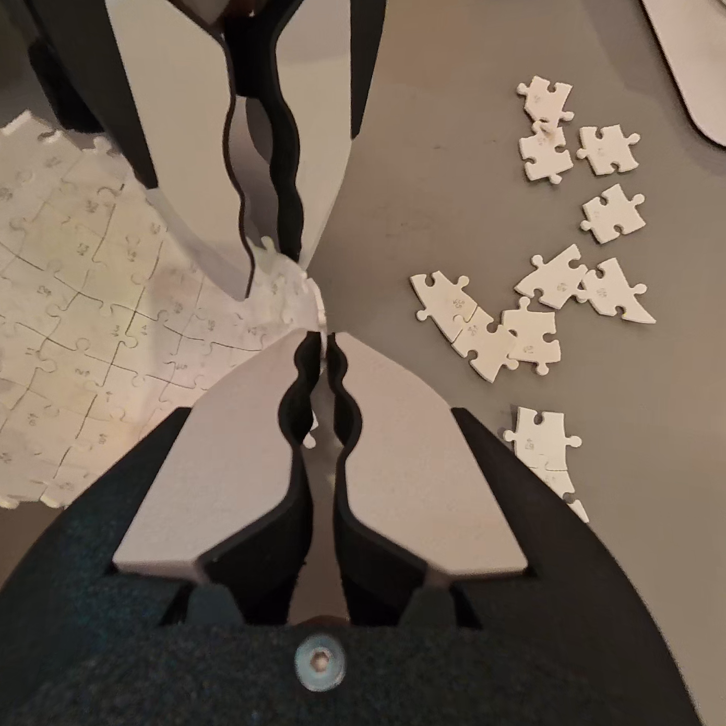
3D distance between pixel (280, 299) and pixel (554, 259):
15.8cm
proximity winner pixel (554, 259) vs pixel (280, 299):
Pixel (280, 299)
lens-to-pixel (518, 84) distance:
26.5cm
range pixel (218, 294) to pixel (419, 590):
15.7cm
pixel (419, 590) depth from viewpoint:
6.0cm
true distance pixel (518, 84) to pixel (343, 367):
24.7cm
